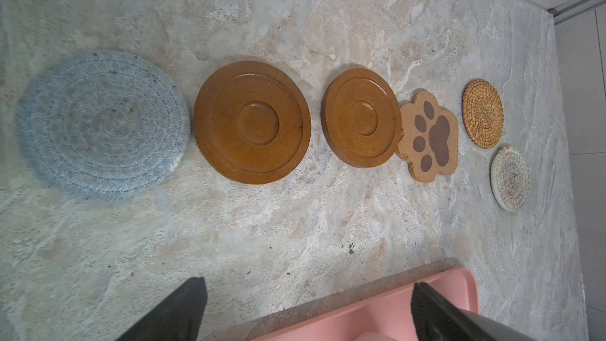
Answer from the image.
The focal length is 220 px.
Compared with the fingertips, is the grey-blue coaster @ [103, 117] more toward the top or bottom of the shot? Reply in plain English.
The grey-blue coaster @ [103, 117] is closer to the top edge than the fingertips.
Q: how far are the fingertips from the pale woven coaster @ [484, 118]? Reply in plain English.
The pale woven coaster @ [484, 118] lies roughly 42.1 cm from the fingertips.
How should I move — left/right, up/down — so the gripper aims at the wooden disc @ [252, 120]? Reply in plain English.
Aligning the claw with the wooden disc @ [252, 120] in the gripper's own frame takes 5.3 cm left and 2.2 cm up.
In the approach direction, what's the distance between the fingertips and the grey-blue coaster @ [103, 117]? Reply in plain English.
The forward distance from the fingertips along the gripper's pointing direction to the grey-blue coaster @ [103, 117] is 10.9 cm.
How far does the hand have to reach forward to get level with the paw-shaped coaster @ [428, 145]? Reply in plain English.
Along where the gripper points, the separation between its tips and the paw-shaped coaster @ [428, 145] is 22.5 cm.
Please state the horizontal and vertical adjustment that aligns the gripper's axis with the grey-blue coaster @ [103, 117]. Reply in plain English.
Depth aside, aligning with the grey-blue coaster @ [103, 117] needs a move of 15.7 cm left and 3.8 cm up.
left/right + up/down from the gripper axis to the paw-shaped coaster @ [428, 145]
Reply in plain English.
The in-plane displacement from the gripper axis to the paw-shaped coaster @ [428, 145] amounts to 16.9 cm right and 3.6 cm down.
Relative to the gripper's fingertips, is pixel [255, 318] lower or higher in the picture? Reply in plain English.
In the picture, pixel [255, 318] appears lower than the gripper's fingertips.
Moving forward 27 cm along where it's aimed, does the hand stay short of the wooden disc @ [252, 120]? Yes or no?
No.
